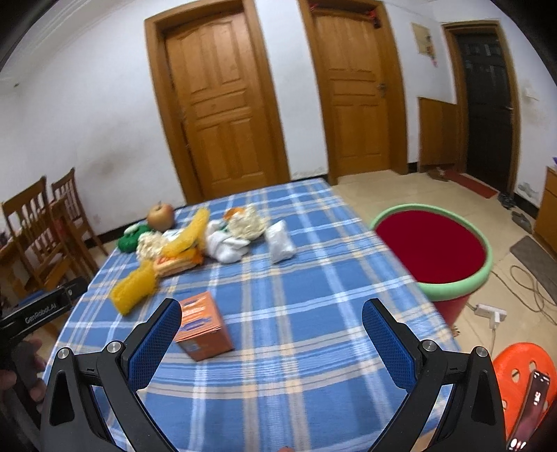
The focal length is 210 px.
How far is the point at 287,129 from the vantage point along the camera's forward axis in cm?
165.2

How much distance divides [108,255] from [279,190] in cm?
199.5

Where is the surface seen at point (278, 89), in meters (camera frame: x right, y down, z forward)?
(0.035, -1.208, 1.453)

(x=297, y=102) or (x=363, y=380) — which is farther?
(x=297, y=102)

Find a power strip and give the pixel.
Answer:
(491, 311)

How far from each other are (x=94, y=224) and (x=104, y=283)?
225.7 centimetres

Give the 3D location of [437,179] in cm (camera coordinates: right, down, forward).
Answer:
(178.1, -63.6, 177.7)

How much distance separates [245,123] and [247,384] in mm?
2019

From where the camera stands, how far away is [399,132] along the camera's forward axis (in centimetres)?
179.5

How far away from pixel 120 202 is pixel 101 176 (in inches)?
13.84

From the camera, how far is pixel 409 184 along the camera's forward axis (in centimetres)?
176.6

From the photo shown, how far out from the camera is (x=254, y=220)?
1.041ft

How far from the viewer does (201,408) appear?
0.14 m

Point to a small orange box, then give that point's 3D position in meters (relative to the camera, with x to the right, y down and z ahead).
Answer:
(203, 327), at (-0.061, 0.077, 0.168)

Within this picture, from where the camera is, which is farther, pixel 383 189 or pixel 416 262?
pixel 383 189

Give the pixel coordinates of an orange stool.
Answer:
[522,376]

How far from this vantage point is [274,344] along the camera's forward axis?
0.19 m

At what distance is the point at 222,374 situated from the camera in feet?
0.54

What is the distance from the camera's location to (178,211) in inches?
21.45

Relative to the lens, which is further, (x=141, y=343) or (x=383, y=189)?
(x=383, y=189)
